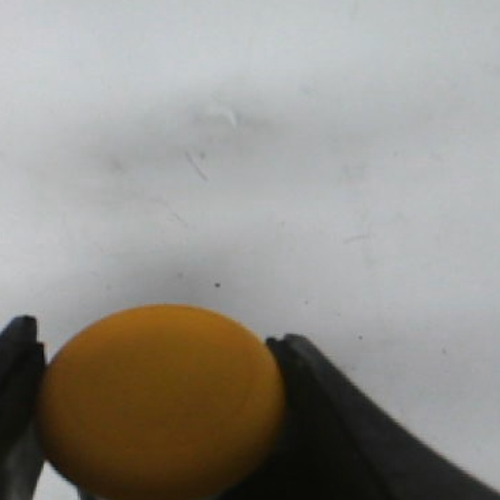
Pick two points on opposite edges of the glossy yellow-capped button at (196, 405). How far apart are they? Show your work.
Real span ≈ 3.7 cm
Endpoints: (38, 405), (284, 405)
Apparent span = 284 − 38 = 246 px
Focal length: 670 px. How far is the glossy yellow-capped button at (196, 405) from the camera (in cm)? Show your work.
Depth = focal length × real span ÷ apparent span = 670 × 3.7 ÷ 246 = 10.1 cm
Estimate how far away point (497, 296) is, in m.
0.239
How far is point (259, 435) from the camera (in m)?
0.096
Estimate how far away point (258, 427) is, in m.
0.096
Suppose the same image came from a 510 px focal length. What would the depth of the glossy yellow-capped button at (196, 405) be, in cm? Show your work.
Depth = focal length × real span ÷ apparent span = 510 × 3.7 ÷ 246 = 7.7 cm
